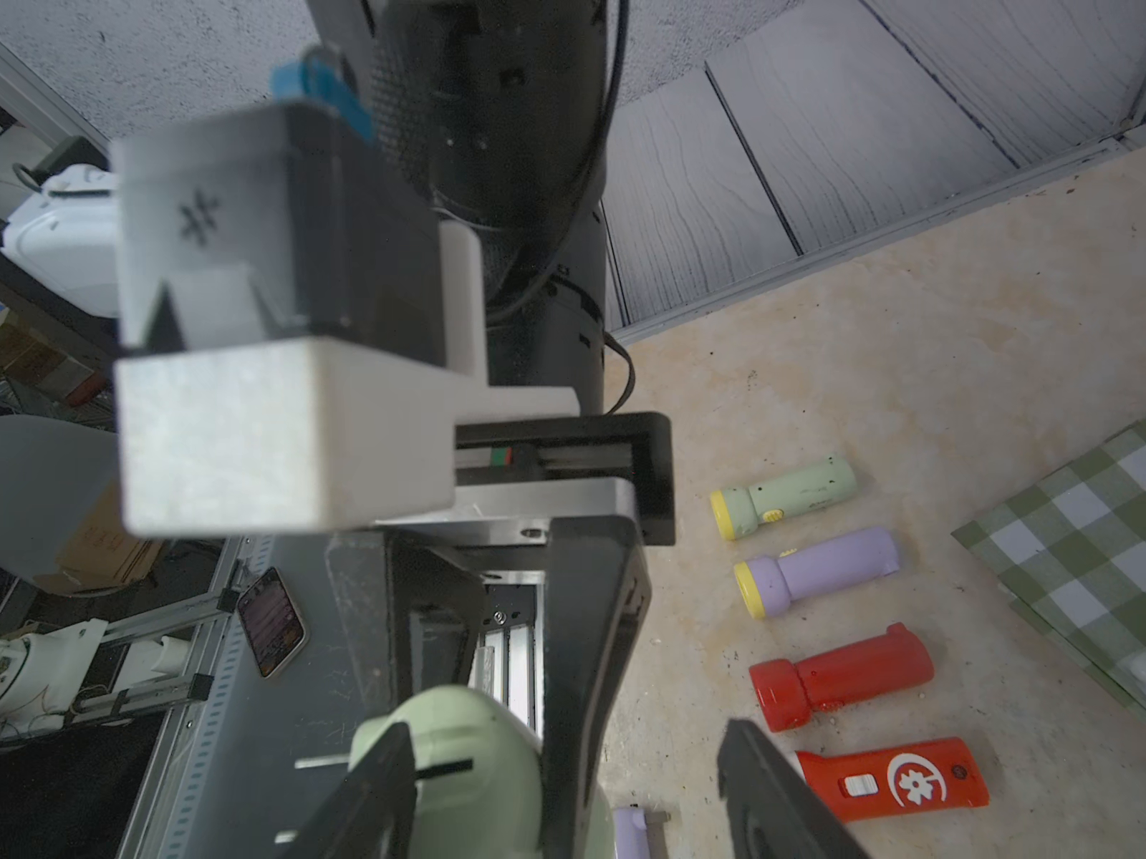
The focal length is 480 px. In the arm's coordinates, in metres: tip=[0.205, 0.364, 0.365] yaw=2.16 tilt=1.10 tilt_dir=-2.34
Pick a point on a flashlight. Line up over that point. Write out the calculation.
Flashlight: pixel (459, 752)
Spot straight below the gripper: (599, 739)
Offset right in the image ≈ -0.022 m
Offset up in the image ≈ -0.003 m
Image right, in the arm's axes = (cos(yaw), sin(yaw)) = (cos(2.16), sin(2.16)) = (-0.556, 0.831)
Image up, in the arm's axes = (-sin(yaw), cos(yaw)) = (-0.831, -0.556)
Move = offset right · image right + offset up · image up = -0.022 · (-0.556, 0.831) + (-0.003) · (-0.831, -0.556) = (0.015, -0.017) m
Target = tip + move = (0.205, 0.364) + (0.015, -0.017) = (0.220, 0.347) m
Length of the move = √(0.015² + (-0.017)²) = 0.023 m
Lined up before moving (within 0.02 m)? 0.023 ≥ 0.02, so no
